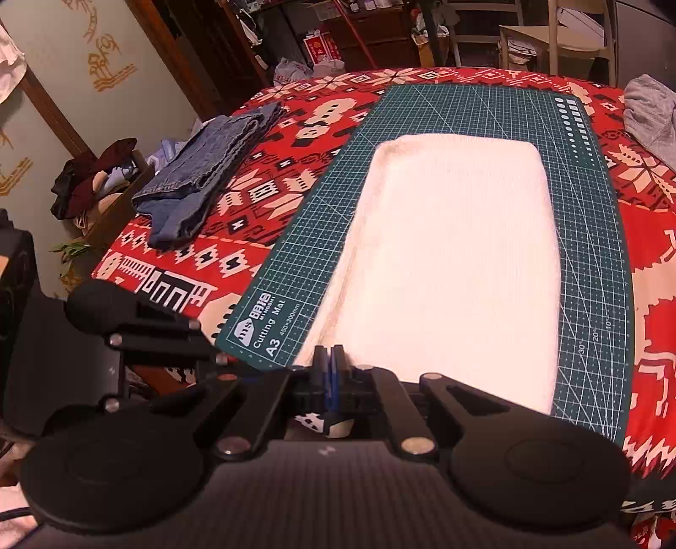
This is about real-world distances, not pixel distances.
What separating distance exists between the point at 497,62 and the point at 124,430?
2.047 m

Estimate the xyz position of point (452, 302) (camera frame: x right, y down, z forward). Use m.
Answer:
(0.064, 0.012, 0.148)

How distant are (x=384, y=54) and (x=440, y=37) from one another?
0.353 m

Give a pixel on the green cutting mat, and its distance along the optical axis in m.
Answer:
(482, 109), 0.314 m

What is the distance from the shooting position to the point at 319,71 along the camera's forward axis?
66.01 inches

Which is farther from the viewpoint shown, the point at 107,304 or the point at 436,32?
the point at 436,32

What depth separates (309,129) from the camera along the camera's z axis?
1.357ft

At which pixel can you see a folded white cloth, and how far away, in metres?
[456,254], 0.160 metres

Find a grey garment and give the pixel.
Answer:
[650, 114]

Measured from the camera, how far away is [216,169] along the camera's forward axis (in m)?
0.388

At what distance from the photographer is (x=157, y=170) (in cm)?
119.2

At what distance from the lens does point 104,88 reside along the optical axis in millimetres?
1058

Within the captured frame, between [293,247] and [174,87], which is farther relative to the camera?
[174,87]

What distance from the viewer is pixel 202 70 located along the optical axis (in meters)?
2.264

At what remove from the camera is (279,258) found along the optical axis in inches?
10.81

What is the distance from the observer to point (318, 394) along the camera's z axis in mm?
93

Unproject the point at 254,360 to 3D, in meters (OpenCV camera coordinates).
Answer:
(-0.052, 0.060, 0.222)

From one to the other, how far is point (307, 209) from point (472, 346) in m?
0.213

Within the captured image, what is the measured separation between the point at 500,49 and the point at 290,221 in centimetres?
166.6

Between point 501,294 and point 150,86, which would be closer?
point 501,294
